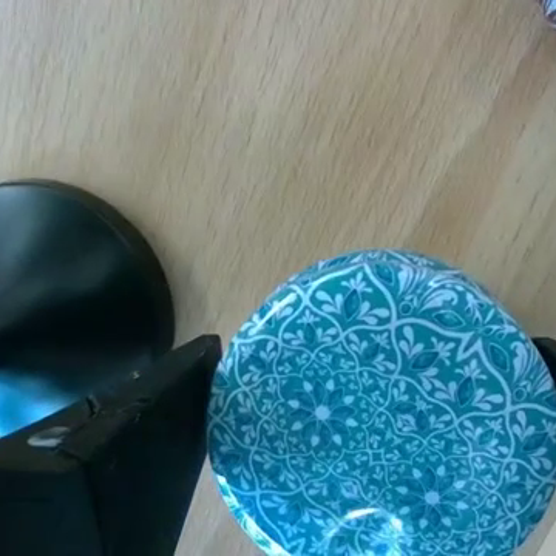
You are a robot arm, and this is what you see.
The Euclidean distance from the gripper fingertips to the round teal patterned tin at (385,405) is 0.03 metres.
